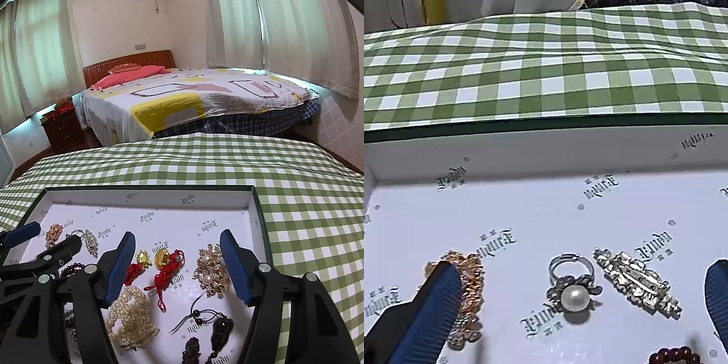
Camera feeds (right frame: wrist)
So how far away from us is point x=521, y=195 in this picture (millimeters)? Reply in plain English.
Relative to the camera, point x=521, y=195 sits at a depth of 191 millimeters.
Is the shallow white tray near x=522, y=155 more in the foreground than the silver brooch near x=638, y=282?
nope
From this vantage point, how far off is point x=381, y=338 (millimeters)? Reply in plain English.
Point x=381, y=338 appears at a camera distance of 77 millimeters.
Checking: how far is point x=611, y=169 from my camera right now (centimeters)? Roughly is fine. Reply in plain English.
Seen from the camera, point x=611, y=169 lies at a depth of 20 centimeters.
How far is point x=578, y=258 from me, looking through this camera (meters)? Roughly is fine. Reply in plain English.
The camera is separated from point x=578, y=258 by 0.17 meters.
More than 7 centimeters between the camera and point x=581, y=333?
yep
